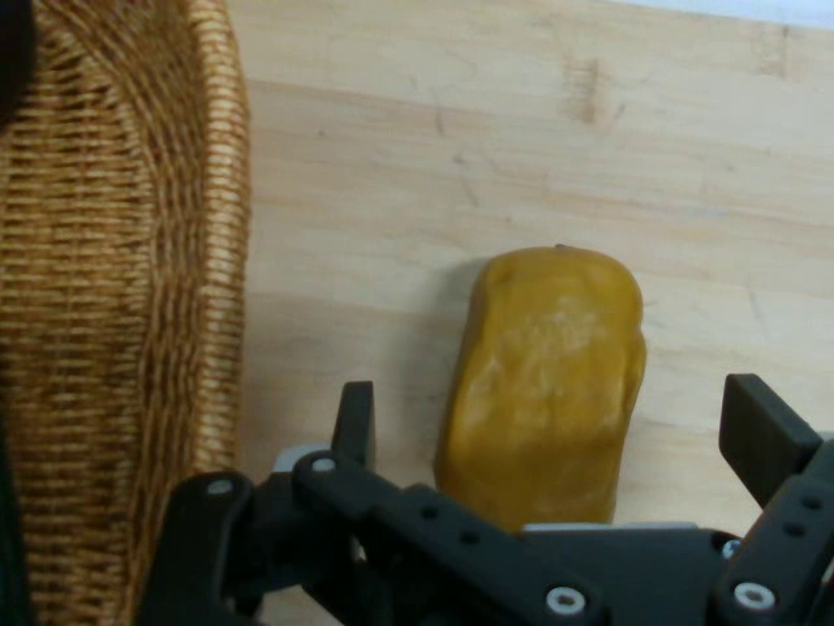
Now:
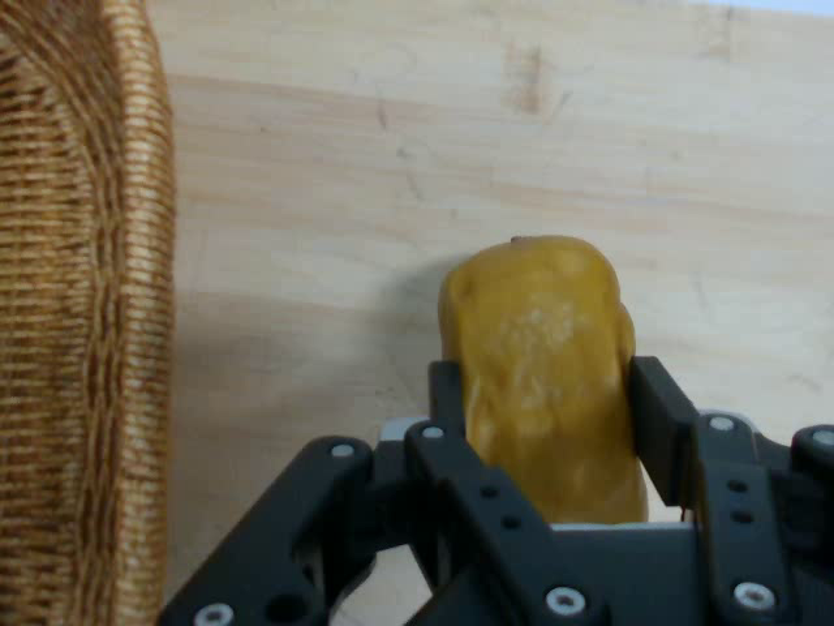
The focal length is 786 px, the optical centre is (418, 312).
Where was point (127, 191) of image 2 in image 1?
[208, 193]
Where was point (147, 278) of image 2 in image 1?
[227, 279]
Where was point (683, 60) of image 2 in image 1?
[740, 75]
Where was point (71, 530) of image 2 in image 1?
[122, 528]
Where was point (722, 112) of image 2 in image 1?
[778, 128]
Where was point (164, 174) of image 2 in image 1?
[244, 177]
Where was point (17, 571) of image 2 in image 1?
[68, 569]
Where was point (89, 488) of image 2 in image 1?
[142, 487]
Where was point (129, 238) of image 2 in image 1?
[210, 239]
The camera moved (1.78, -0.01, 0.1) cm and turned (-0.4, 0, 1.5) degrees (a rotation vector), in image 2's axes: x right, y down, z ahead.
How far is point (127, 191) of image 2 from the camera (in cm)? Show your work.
In image 1: (208, 193)
Lens distortion: small
Without the rotation = (208, 193) rotated by (0.4, 0, -1.5) degrees = (205, 193)
Disparity in x = 205 - 127 = 78 px
Pixels from centre = 205 - 418 = -213 px
Depth = (focal length × move right - pixels from centre × move ahead) / disparity = (786 × 1.78 - (-213) × 0.1) / 78 = (1399.08 - (-21.3)) / 78 = 1420.38 / 78 = 18.2 cm
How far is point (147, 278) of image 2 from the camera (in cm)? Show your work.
In image 1: (227, 279)
Lens distortion: small
Without the rotation = (227, 279) rotated by (0.4, 0, -1.5) degrees = (226, 279)
Disparity in x = 226 - 147 = 79 px
Pixels from centre = 226 - 418 = -192 px
Depth = (focal length × move right - pixels from centre × move ahead) / disparity = (786 × 1.78 - (-192) × 0.1) / 79 = (1399.08 - (-19.2)) / 79 = 1418.28 / 79 = 18.0 cm
